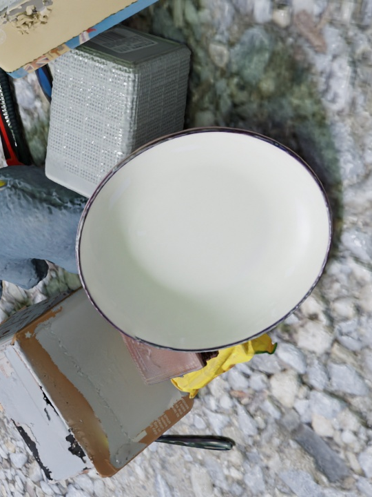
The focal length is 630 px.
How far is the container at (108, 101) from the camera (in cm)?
50.5
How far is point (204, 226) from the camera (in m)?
0.47
